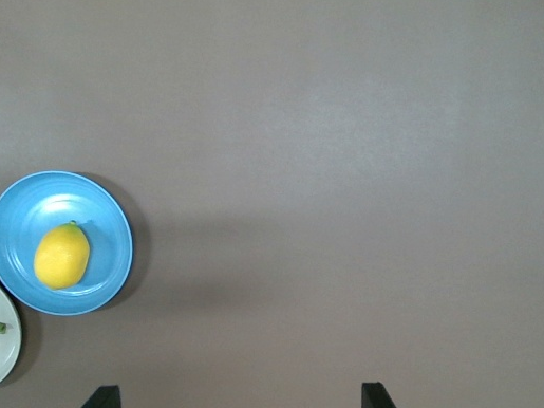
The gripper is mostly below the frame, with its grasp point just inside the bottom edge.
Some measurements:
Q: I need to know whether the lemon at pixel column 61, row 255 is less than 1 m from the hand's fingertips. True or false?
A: true
